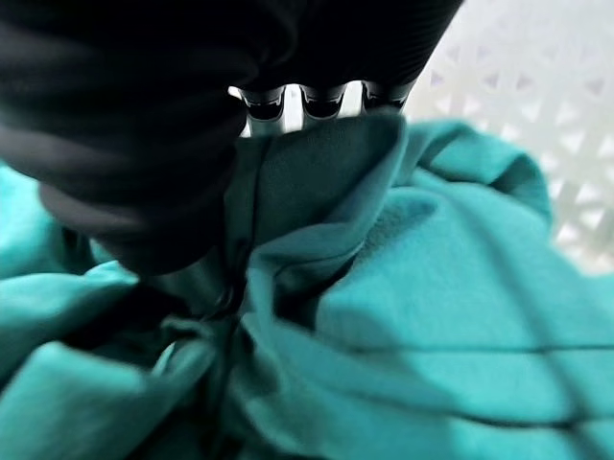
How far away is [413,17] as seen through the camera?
0.217 feet

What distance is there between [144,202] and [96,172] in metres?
0.011

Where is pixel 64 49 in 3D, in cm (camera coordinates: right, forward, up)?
(-3.8, 5.0, 3.3)

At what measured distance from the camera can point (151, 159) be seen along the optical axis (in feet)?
0.204

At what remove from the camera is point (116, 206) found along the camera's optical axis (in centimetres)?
6.9

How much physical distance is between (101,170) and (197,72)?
0.090 ft

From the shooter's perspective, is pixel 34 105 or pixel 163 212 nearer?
pixel 34 105

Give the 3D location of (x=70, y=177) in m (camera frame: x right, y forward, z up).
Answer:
(-0.045, 0.062, 0.014)

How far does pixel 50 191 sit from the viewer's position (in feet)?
0.225

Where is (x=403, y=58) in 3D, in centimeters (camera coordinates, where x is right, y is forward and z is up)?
(2.8, 7.7, 4.7)

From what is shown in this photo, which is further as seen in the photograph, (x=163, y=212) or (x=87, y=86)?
(x=163, y=212)

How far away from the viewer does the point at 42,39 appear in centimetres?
5.1

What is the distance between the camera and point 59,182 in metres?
0.063

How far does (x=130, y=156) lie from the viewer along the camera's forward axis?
0.197 feet

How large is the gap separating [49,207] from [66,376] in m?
0.040

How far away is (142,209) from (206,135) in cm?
2.3

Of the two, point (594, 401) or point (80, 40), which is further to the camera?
point (594, 401)

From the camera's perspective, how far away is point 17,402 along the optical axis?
0.212 feet

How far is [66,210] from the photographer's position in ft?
0.230
